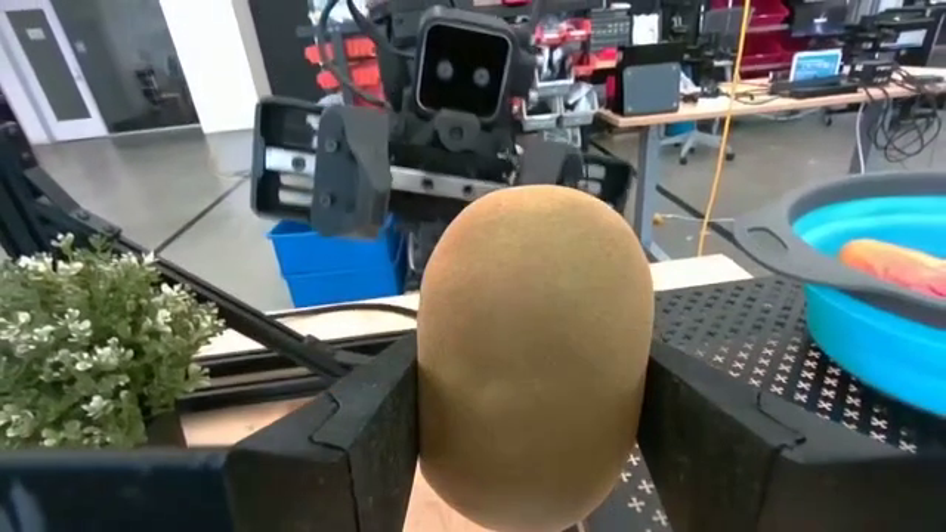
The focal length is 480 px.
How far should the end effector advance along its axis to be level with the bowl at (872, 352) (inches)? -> 4.3
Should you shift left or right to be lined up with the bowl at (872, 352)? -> right
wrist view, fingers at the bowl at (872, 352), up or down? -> down
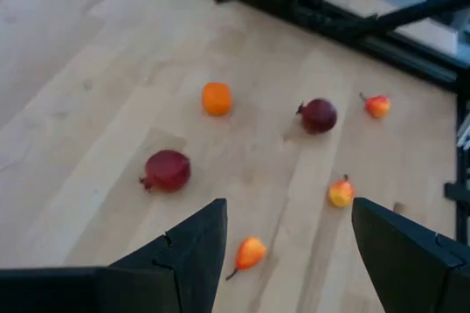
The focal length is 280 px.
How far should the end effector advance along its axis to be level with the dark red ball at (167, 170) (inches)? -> 6.9
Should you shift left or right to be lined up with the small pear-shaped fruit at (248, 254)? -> left
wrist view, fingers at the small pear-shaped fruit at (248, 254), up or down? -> down
